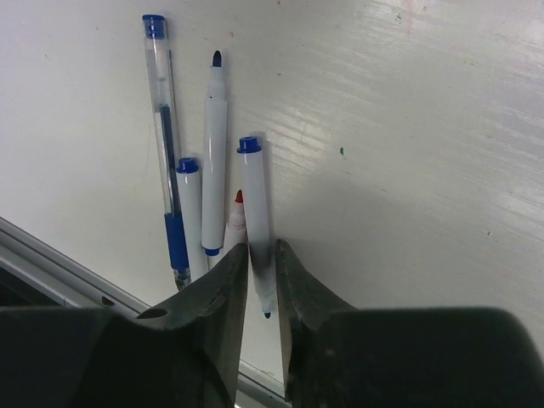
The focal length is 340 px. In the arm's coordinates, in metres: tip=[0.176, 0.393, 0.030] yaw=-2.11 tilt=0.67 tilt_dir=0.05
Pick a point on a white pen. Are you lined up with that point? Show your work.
White pen: at (254, 200)
Spot straight below the gripper: (261, 249)
Offset right in the image ≈ 0.000 m
Offset up in the image ≈ 0.025 m
Image right, in the arm's axes = (cos(yaw), sin(yaw)) = (cos(-2.11), sin(-2.11)) = (-0.513, -0.858)
Image up, in the arm's axes = (-sin(yaw), cos(yaw)) = (0.858, -0.513)
Move = offset right × image right + offset up × image up = 0.000 × (-0.513, -0.858) + 0.025 × (0.858, -0.513) = (0.021, -0.013) m
Goal = tip + move = (0.176, 0.393) + (0.021, -0.013) = (0.197, 0.380) m
Length of the move = √(0.021² + (-0.013)²) = 0.025 m
Lined up (within 0.02 m)? 0.025 ≥ 0.02, so no
